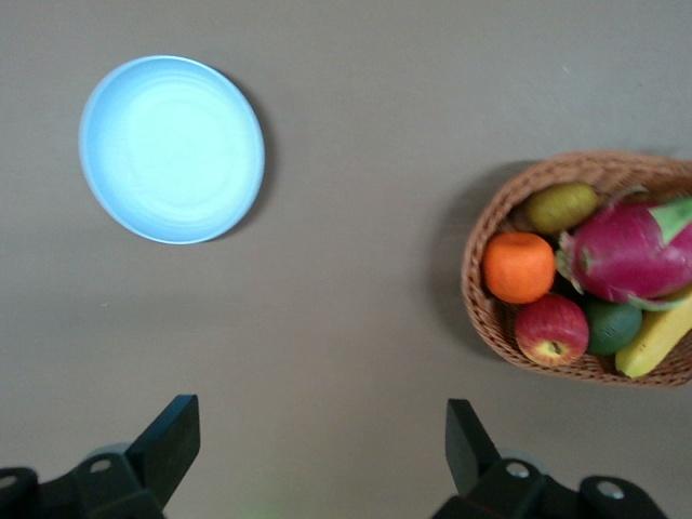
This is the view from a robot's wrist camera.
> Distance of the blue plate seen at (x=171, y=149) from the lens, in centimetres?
around 46.9 cm
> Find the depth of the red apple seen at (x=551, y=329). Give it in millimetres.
around 416 mm
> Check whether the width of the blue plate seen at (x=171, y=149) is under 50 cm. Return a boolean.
true
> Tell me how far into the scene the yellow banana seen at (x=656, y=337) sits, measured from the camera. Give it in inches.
around 17.8 in
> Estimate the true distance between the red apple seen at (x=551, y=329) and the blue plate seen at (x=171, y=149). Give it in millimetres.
around 450 mm
